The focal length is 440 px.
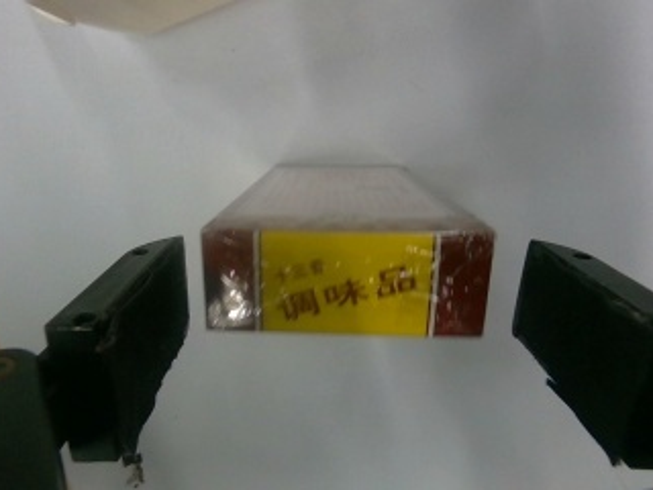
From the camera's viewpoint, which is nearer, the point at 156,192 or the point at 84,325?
the point at 84,325

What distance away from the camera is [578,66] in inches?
7.55

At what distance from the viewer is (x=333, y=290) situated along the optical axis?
90 mm

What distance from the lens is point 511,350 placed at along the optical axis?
0.229 metres

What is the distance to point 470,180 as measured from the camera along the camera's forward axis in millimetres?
205

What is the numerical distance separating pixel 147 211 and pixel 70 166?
0.137 ft

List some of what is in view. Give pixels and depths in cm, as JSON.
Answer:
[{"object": "box", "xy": [345, 280], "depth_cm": 9.0}]

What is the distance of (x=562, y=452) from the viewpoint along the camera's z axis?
24.5 centimetres

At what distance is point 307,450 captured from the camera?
247mm

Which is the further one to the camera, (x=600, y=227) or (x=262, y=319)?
(x=600, y=227)

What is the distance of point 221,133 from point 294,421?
15.7 centimetres

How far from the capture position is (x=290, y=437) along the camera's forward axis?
0.245 m

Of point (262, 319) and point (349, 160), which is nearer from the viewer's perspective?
point (262, 319)

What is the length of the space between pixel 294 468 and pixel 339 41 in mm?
224

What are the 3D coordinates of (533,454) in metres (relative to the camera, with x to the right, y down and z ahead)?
(0.113, 0.114, 0.246)

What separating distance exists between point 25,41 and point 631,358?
24.4 centimetres

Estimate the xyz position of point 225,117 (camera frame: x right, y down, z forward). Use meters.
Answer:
(-0.046, -0.058, 0.199)

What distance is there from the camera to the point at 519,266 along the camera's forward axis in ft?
0.711
